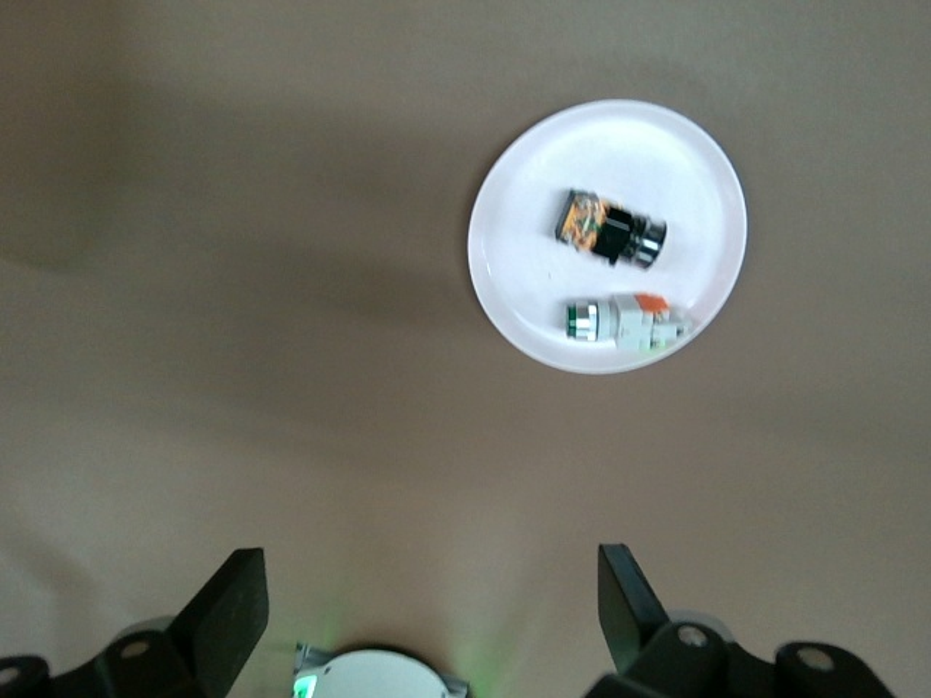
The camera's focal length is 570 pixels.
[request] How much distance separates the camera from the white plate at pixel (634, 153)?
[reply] I'd say 14.1 inches.
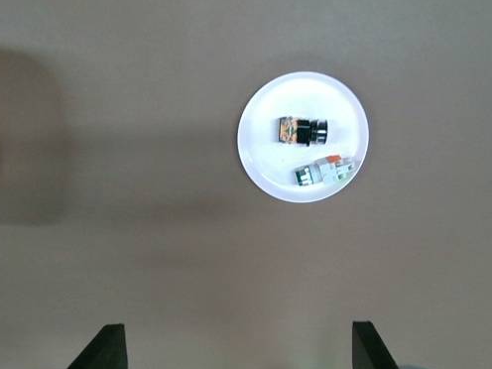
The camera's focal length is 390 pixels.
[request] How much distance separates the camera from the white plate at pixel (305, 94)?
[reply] I'd say 20.8 inches.
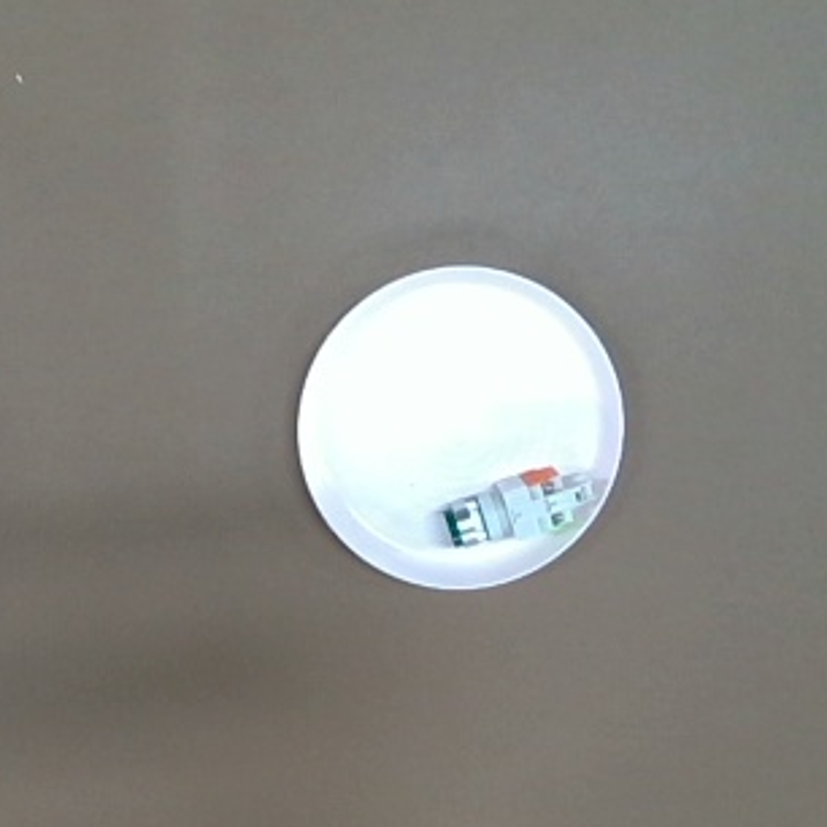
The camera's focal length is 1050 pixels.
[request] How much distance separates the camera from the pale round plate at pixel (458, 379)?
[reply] I'd say 23.5 inches.
